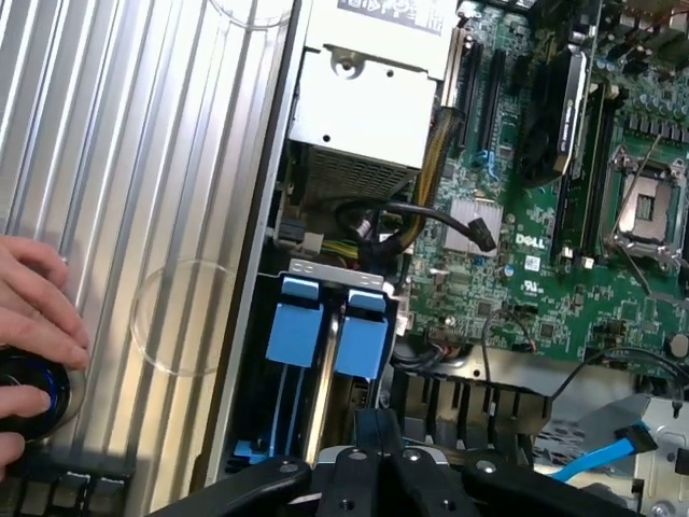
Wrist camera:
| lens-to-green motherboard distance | 36 centimetres |
